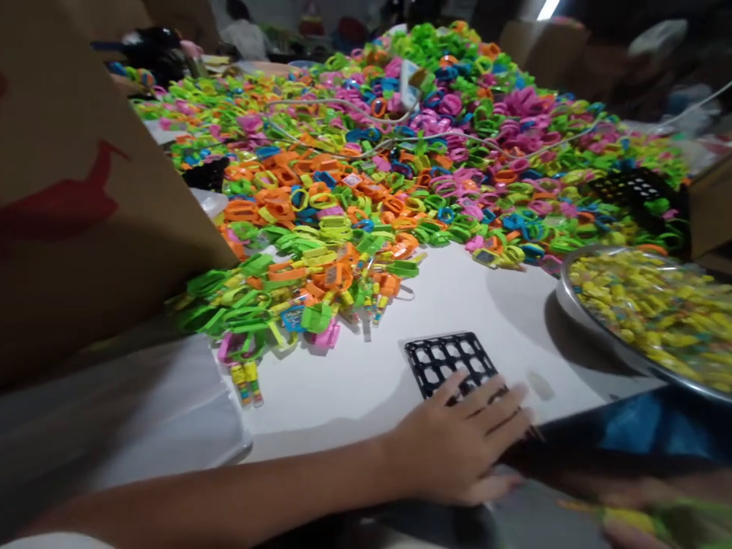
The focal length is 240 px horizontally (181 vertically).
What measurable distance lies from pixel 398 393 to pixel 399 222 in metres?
0.449

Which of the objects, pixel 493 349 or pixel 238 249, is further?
pixel 238 249

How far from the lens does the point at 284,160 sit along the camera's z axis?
21.31 inches

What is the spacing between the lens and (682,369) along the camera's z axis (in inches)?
11.64

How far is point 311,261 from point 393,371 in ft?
0.812

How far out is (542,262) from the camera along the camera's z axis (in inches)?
21.14

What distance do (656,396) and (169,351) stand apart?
4.418 ft

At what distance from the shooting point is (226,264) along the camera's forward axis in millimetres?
399

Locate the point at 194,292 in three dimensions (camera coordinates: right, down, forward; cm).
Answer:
(-25.2, 3.4, 36.2)

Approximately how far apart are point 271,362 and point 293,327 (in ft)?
0.220

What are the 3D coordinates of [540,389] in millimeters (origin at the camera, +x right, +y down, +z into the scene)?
(251, 219, 334)

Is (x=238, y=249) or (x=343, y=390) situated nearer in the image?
(x=343, y=390)

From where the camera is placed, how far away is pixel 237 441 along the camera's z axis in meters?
0.265

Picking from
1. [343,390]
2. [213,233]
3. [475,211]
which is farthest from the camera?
[475,211]

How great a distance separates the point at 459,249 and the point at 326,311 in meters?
0.378

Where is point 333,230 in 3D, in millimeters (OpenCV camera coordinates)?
(-64, -114, 475)

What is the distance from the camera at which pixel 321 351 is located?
0.345 m

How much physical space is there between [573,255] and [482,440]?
1.452 feet

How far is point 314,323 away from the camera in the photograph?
335mm

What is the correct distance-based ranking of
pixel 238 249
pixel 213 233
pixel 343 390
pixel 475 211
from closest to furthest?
pixel 343 390, pixel 213 233, pixel 238 249, pixel 475 211

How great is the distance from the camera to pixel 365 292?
38.5 centimetres

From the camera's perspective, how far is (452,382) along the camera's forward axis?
0.292 meters
